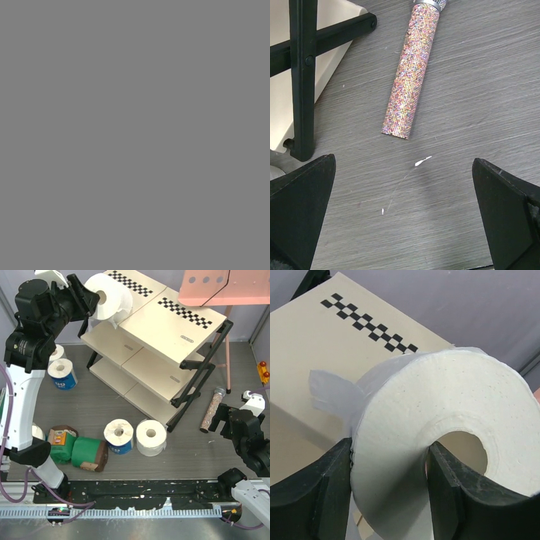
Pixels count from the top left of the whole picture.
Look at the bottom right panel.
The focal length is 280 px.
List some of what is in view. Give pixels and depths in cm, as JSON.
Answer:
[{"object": "plain white paper towel roll", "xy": [455, 397], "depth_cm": 13.4}, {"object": "shelf", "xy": [283, 352], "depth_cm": 27.5}]

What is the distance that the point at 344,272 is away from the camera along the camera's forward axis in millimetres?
463

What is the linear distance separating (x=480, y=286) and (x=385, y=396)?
1.792ft

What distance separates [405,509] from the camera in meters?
0.141

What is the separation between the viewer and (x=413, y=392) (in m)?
0.129

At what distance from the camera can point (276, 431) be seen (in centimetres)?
43.7

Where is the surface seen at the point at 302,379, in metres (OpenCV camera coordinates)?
(-0.101, -0.025, 0.265)

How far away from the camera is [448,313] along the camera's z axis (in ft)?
2.024

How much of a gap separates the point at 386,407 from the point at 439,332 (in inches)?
22.17

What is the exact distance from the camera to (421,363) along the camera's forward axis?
0.418 feet

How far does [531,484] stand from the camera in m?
0.155

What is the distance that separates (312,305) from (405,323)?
0.130 meters

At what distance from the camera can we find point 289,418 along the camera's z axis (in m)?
0.241

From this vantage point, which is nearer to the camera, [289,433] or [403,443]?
[403,443]

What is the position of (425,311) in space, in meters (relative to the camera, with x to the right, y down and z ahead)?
(0.043, -0.200, 0.590)

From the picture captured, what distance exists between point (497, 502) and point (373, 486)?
82 millimetres

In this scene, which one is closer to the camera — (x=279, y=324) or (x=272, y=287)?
(x=279, y=324)

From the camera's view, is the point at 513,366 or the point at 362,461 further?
the point at 513,366
